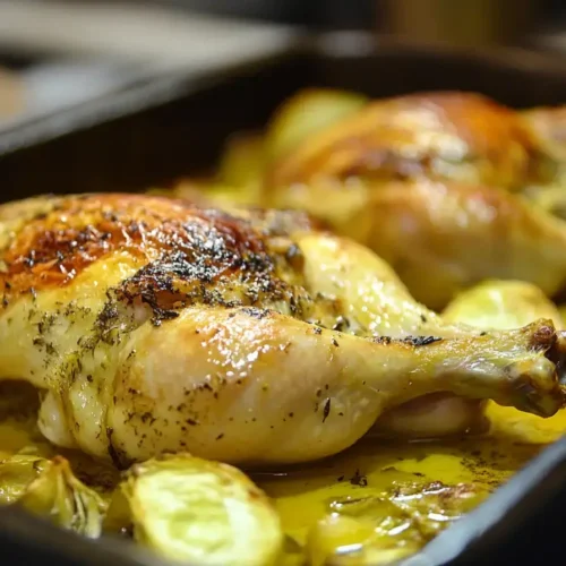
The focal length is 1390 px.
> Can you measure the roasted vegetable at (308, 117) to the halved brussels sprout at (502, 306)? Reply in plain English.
Roughly 0.196m.
